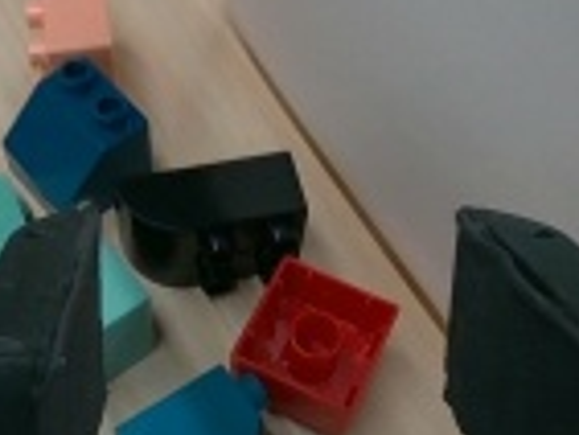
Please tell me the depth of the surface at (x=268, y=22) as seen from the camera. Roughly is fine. 25 cm
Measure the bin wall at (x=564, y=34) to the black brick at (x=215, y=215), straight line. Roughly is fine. 10 cm
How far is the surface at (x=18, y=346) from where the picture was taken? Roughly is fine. 7 cm
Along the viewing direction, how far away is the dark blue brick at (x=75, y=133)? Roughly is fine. 24 cm
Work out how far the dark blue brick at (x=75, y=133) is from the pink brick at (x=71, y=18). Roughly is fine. 4 cm
